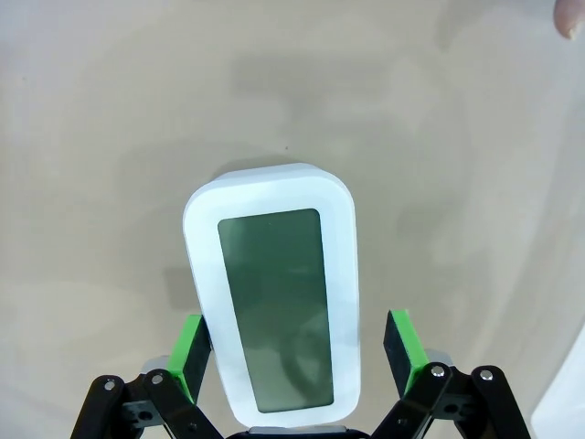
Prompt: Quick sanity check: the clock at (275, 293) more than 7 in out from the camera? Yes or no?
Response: no

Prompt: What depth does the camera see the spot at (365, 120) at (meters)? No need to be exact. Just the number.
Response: 0.17

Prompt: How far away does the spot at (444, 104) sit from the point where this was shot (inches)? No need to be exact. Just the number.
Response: 7

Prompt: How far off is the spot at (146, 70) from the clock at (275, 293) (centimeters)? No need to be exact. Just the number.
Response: 13

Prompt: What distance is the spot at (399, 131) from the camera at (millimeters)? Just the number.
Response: 168

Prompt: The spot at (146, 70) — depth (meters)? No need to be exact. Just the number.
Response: 0.15

